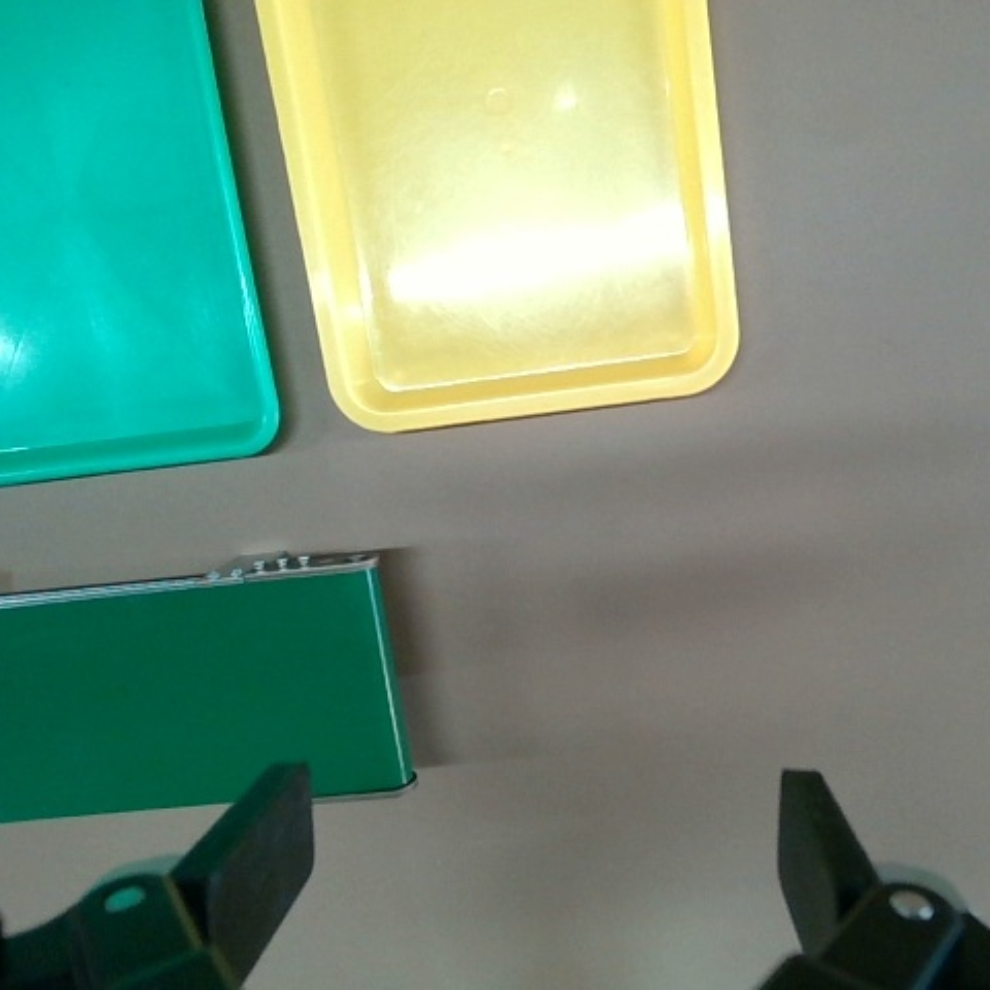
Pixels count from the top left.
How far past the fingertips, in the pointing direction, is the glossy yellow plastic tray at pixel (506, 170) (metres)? 0.376 metres from the fingertips.
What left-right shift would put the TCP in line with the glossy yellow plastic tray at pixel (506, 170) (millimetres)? My estimate is 49 millimetres to the left.
